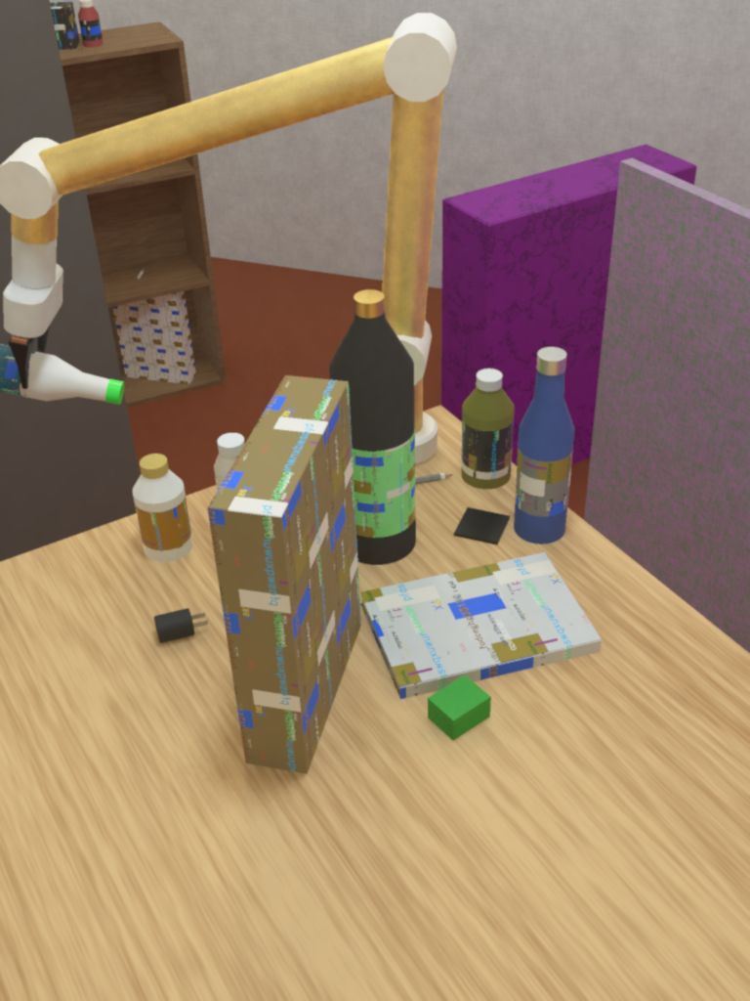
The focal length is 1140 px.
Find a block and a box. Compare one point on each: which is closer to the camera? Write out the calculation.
Block: at (459, 707), depth ≈ 106.8 cm
Box: at (289, 569), depth ≈ 90.4 cm
Depths: 90.4 < 106.8
Closer: box
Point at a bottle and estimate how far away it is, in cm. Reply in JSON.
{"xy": [380, 431], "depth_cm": 117.2}
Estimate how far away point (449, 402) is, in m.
2.786
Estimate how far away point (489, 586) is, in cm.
122.0
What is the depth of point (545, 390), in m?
1.195
